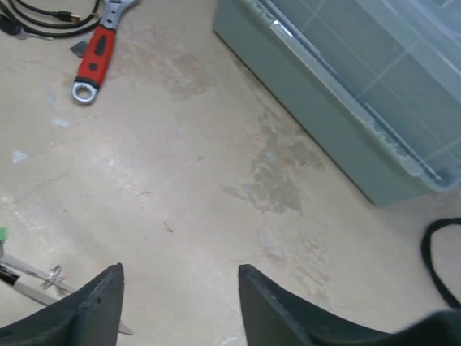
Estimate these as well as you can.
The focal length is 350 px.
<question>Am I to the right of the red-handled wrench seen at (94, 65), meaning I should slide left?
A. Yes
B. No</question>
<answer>A</answer>
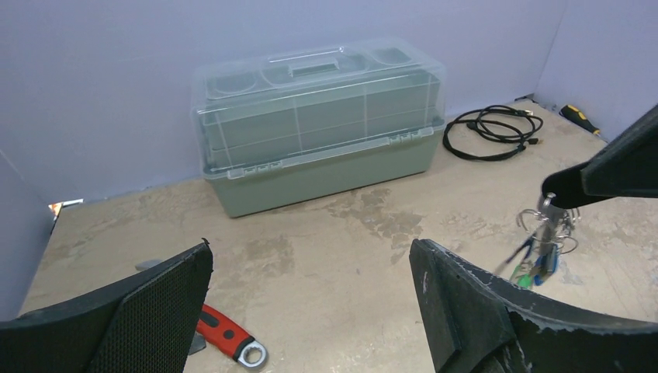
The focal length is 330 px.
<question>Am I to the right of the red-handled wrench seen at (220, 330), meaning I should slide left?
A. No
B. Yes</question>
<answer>B</answer>
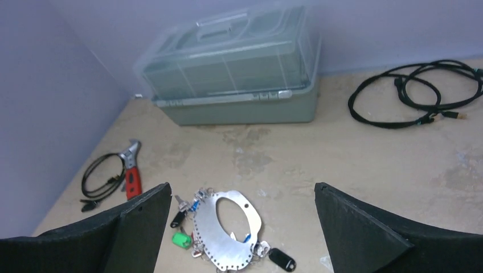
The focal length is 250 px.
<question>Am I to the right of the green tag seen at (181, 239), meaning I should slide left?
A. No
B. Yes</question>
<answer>B</answer>
